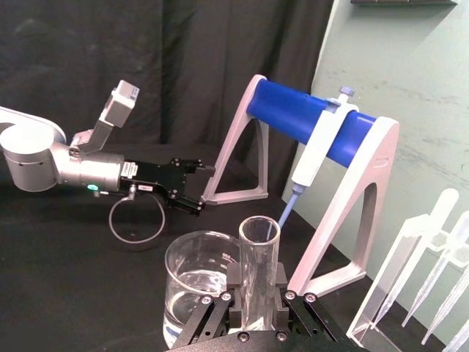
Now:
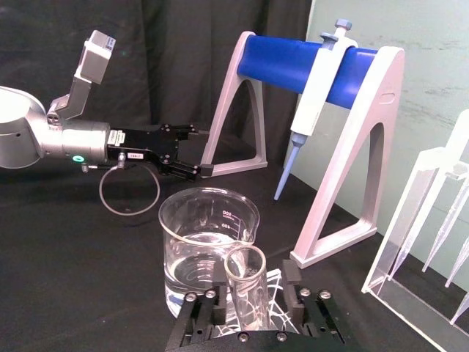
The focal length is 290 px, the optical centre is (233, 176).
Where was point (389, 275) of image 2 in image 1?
[373, 323]
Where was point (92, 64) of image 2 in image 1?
[117, 112]
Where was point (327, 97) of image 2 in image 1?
[328, 153]
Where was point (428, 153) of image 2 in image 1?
[413, 221]
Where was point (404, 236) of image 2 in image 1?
[388, 290]
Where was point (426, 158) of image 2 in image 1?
[411, 224]
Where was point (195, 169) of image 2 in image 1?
[199, 205]
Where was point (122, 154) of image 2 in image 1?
[133, 186]
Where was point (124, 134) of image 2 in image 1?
[136, 167]
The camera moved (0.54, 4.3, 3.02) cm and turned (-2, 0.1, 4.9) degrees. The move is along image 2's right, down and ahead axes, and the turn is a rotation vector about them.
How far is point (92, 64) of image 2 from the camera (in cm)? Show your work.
Same point in image 1: (117, 112)
Lens distortion: small
Without the rotation = (117, 112) rotated by (2, -0.1, -4.9) degrees = (110, 112)
Disparity in y = 112 - 64 = 48 px
Pixels from centre = 112 - 176 = -64 px
Depth = (focal length · move down - pixels from centre · move ahead) / disparity = (290 · 4.3 - (-64) · 3.02) / 48 = (1247 - (-193.28)) / 48 = 1440.28 / 48 = 30.0 cm
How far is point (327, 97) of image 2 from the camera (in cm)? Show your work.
Same point in image 1: (328, 153)
Lens distortion: small
Without the rotation = (328, 153) rotated by (2, -0.1, -4.9) degrees = (325, 135)
Disparity in y = 135 - 97 = 38 px
Pixels from centre = 135 - 176 = -41 px
Depth = (focal length · move down - pixels from centre · move ahead) / disparity = (290 · 4.3 - (-41) · 3.02) / 38 = (1247 - (-123.82)) / 38 = 1370.82 / 38 = 36.1 cm
